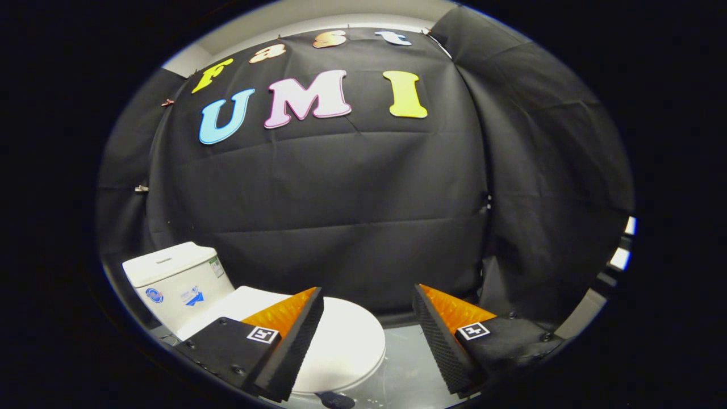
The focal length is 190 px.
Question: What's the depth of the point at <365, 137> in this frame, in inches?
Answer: Roughly 26.3 inches.

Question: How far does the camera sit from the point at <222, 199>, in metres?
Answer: Estimated at 0.623 metres.

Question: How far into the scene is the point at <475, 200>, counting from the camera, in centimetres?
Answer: About 74.1 centimetres.

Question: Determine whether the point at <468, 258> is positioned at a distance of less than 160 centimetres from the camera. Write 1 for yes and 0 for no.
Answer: 1

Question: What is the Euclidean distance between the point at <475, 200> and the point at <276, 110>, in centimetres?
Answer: 98.4 centimetres

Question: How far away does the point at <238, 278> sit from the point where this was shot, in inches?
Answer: It's 26.0 inches away.

